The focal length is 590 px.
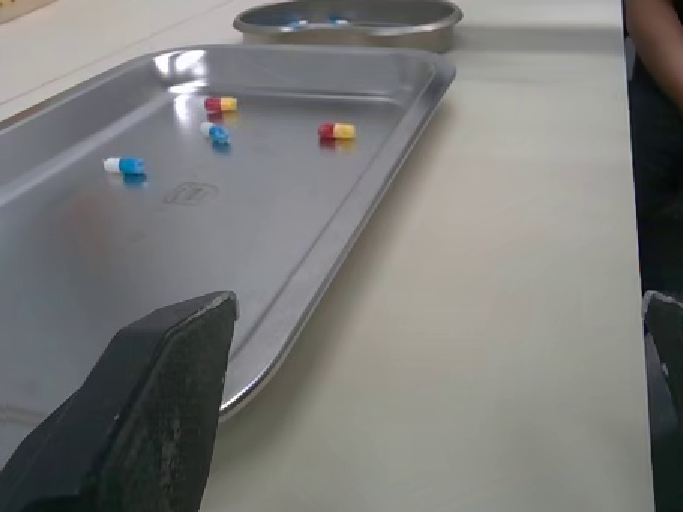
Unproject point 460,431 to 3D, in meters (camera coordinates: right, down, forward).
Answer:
(0.030, 0.045, 0.149)

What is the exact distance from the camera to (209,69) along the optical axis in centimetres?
39.2

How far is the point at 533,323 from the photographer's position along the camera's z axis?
0.179 meters

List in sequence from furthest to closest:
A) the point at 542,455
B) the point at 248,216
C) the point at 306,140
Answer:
the point at 306,140 → the point at 248,216 → the point at 542,455

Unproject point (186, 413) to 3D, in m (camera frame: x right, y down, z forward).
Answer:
(-0.020, 0.021, 0.081)

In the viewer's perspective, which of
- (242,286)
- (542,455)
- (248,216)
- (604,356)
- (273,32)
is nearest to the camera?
(542,455)

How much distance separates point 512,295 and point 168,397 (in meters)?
0.139

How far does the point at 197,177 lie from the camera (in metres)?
0.288

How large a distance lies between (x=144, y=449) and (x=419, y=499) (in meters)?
0.084

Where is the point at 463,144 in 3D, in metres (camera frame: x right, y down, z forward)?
(0.060, -0.055, 0.289)

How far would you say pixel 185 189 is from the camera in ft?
0.914

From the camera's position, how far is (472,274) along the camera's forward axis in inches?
7.97

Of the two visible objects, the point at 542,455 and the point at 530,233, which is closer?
the point at 542,455

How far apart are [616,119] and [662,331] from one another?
0.785 ft

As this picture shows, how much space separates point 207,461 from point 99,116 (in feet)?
1.019

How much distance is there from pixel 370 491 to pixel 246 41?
0.396 m

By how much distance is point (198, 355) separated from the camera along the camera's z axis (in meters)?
0.087

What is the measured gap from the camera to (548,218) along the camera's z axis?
228mm

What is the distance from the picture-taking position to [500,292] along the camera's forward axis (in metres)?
0.193

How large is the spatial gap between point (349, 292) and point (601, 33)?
1.152ft

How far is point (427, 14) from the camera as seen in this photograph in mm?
462

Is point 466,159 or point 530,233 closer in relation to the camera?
point 530,233

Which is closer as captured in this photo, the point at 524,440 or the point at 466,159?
the point at 524,440
